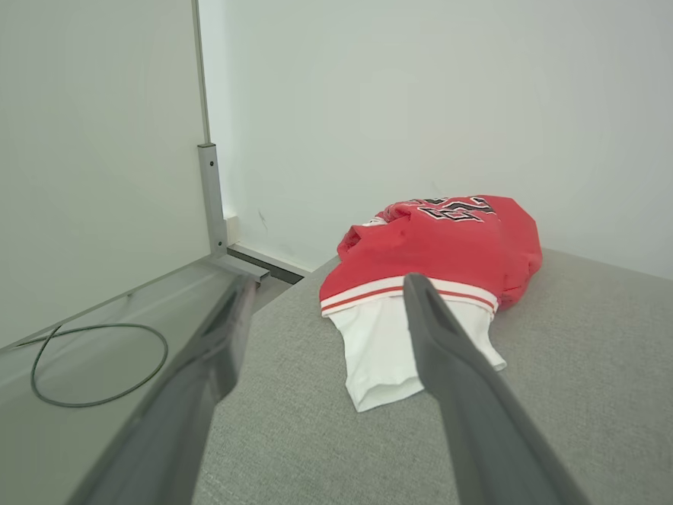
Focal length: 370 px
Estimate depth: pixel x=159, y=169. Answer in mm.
The camera sees pixel x=159, y=169 at a depth of 839 mm.
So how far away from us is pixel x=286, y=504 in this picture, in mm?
From the lens, pixel x=286, y=504 is about 210 mm away.
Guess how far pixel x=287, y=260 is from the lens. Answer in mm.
Looking through the camera, pixel x=287, y=260 is about 1034 mm away.
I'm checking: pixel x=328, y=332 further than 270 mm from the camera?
yep
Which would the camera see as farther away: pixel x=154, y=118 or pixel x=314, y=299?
Of pixel x=154, y=118 and pixel x=314, y=299, the camera is farther from pixel x=154, y=118.
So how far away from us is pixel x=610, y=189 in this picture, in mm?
Relative to the camera, pixel x=610, y=189 sits at a depth of 609 mm.
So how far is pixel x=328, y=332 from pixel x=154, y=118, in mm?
distance from pixel x=328, y=332 to pixel x=154, y=118 is roughly 702 mm
